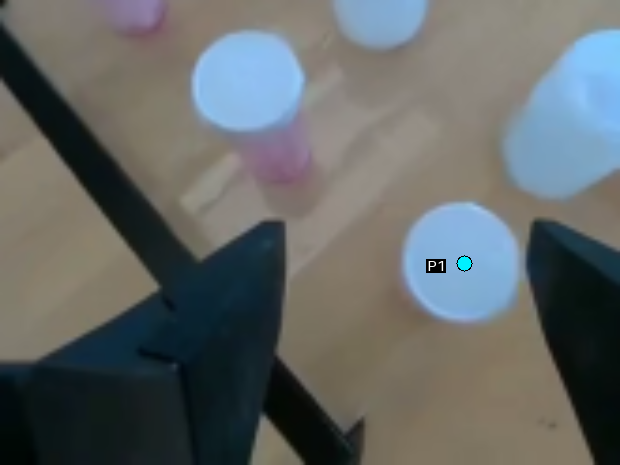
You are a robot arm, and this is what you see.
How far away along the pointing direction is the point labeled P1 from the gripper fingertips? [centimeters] I'd say 1.7cm.
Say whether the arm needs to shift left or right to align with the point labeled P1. Right.
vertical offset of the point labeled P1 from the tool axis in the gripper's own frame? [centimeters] Shift 1.2cm down to line up.
